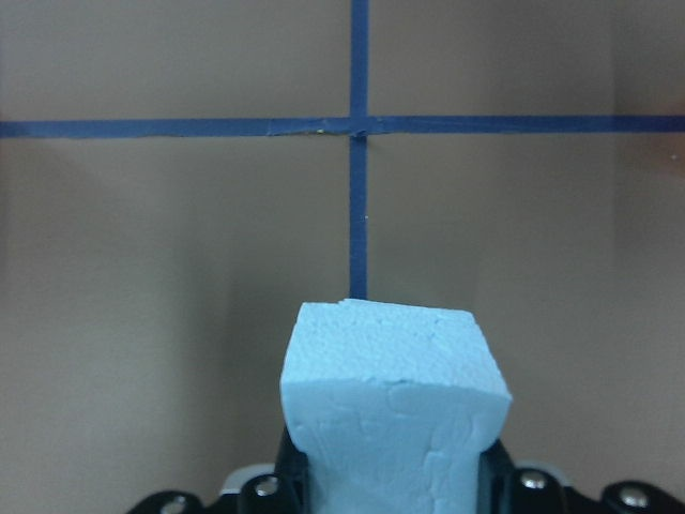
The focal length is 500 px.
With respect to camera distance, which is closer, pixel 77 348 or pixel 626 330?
pixel 77 348

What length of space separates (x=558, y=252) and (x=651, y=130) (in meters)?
0.091

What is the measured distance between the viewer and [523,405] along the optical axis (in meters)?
0.290

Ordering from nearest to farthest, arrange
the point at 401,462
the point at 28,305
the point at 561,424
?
the point at 401,462
the point at 28,305
the point at 561,424

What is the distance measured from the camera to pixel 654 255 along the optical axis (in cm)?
29.3

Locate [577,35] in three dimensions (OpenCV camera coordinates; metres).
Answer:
(0.134, -0.128, 0.285)

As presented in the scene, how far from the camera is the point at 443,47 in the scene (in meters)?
0.280

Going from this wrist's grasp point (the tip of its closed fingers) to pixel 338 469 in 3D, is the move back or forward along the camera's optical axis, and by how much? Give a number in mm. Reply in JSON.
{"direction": "back", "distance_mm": 24}

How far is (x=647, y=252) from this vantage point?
29.2 centimetres

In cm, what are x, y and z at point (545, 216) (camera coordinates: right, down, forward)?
(11.6, -2.4, 28.7)

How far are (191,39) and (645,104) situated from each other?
10.32 inches

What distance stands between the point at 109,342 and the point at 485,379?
0.708 feet

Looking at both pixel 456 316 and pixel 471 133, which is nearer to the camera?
pixel 456 316

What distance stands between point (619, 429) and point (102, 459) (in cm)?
29.8

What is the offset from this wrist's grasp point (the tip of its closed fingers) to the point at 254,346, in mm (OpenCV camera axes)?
(-63, -9, 117)

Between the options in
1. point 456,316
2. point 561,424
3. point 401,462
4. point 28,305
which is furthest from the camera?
point 561,424

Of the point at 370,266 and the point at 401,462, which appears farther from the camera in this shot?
the point at 370,266

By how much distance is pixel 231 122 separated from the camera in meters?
0.273

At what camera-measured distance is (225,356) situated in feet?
0.908

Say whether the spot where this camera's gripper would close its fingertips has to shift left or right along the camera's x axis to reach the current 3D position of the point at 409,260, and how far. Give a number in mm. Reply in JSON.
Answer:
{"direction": "right", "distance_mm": 24}

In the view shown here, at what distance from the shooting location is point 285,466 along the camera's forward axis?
129 mm

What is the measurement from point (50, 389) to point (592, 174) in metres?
0.328

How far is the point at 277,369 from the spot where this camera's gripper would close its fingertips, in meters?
0.129

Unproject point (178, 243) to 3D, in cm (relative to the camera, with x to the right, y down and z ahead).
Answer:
(-9.2, -0.8, 27.3)

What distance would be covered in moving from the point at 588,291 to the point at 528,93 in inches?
4.73

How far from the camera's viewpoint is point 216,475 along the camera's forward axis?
0.278 m

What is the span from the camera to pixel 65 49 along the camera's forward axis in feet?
0.870
